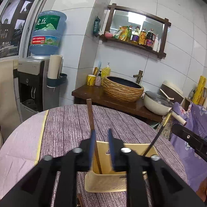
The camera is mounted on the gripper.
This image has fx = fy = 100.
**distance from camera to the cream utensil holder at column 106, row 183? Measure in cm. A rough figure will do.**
Looks like 13 centimeters.

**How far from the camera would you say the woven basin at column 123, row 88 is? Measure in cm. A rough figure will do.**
About 71 centimeters from the camera.

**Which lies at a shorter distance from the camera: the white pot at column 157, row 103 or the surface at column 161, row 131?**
The surface at column 161, row 131, it seems.

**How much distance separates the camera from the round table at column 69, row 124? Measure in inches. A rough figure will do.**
It's roughly 16 inches from the lens.

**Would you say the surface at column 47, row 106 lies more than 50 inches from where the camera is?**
no

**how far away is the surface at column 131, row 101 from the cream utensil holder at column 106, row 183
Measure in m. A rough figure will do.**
roughly 0.71 meters

